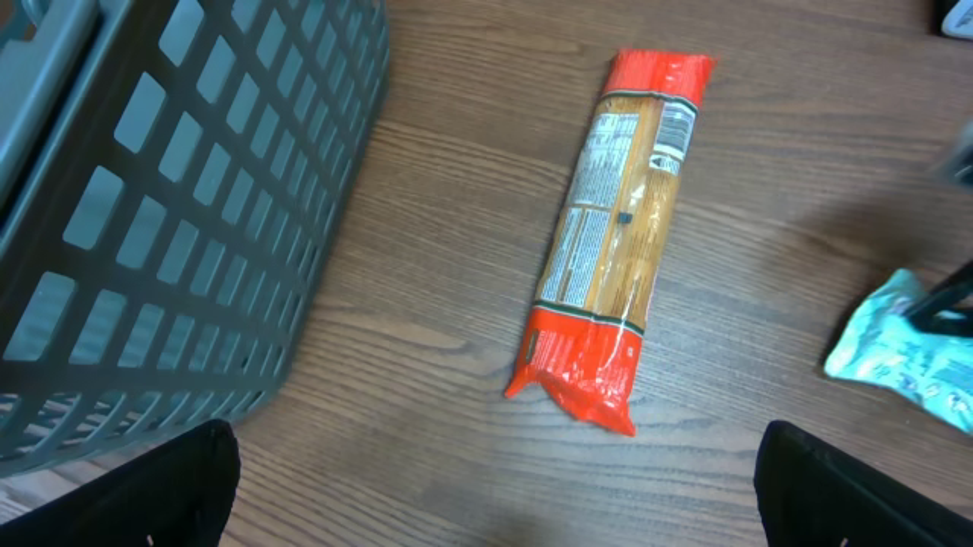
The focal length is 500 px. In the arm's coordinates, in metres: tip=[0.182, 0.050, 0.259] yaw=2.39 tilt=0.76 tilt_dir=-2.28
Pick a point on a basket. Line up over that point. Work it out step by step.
Basket: pixel (190, 107)
Spot straight below the gripper: (501, 432)
Gap right in the picture ≈ -0.114 m
Gap up in the picture ≈ 0.118 m
Picture right, in the arm's axes = (cos(yaw), sin(yaw)) = (cos(2.39), sin(2.39)) = (-0.731, 0.683)
Picture up, in the arm's axes = (-sin(yaw), cos(yaw)) = (-0.683, -0.731)
Move = gap right × picture right + gap up × picture up = -0.114 × (-0.731, 0.683) + 0.118 × (-0.683, -0.731) = (0.003, -0.164) m
New position = tip + move = (0.182, 0.050) + (0.003, -0.164) = (0.185, -0.114) m
Distance to move = √(0.003² + (-0.164)²) = 0.164 m
Lined up before the move (within 0.02 m)? 0.164 ≥ 0.02, so no
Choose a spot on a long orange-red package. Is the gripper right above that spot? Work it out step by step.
Long orange-red package: pixel (589, 313)
Spot straight below the gripper: (501, 432)
Gap right in the picture ≈ 0.059 m
Gap up in the picture ≈ 0.077 m
Picture right, in the arm's axes = (cos(yaw), sin(yaw)) = (cos(2.39), sin(2.39)) = (-0.731, 0.683)
Picture up, in the arm's axes = (-sin(yaw), cos(yaw)) = (-0.683, -0.731)
Move = gap right × picture right + gap up × picture up = 0.059 × (-0.731, 0.683) + 0.077 × (-0.683, -0.731) = (-0.096, -0.016) m
New position = tip + move = (0.182, 0.050) + (-0.096, -0.016) = (0.086, 0.034) m
Distance to move = √((-0.096)² + (-0.016)²) = 0.097 m
Lined up (within 0.02 m)? 0.097 ≥ 0.02, so no
